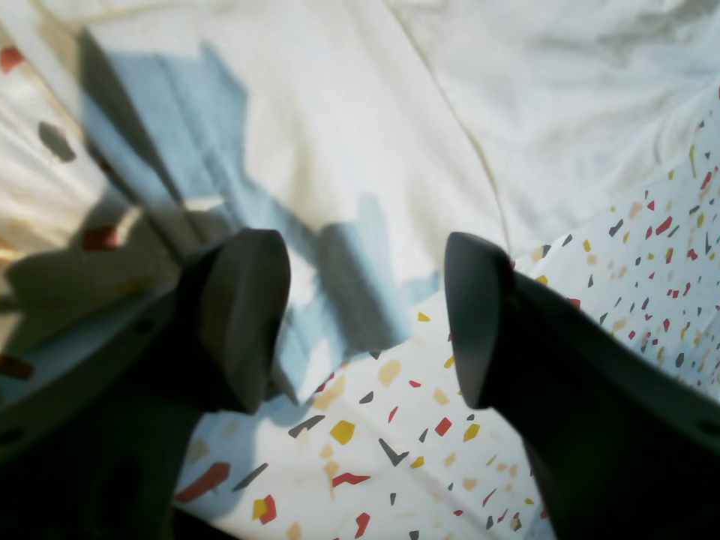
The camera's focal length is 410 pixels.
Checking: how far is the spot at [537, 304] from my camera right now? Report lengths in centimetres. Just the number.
7.8

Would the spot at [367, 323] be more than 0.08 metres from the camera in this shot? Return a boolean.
True

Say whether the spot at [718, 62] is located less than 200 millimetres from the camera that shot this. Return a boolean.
False

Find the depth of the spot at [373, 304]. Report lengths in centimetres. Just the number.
18.6

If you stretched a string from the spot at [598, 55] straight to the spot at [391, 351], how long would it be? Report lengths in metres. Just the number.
0.194

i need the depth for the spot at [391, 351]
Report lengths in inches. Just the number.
7.8

